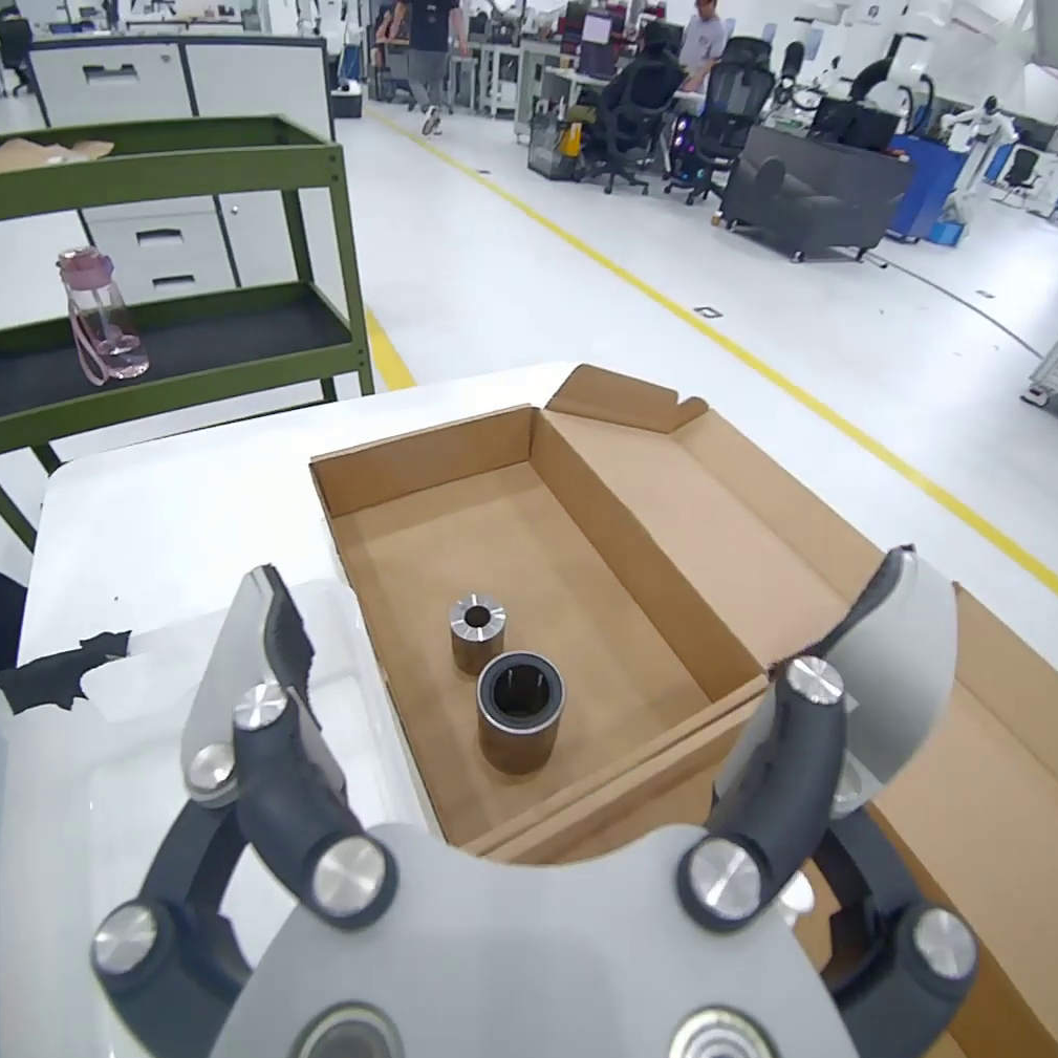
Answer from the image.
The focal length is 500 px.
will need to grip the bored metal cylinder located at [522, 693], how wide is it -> Best guess: 4.6 centimeters.
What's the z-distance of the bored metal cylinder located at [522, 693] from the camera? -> I'd say 30.9 centimeters.
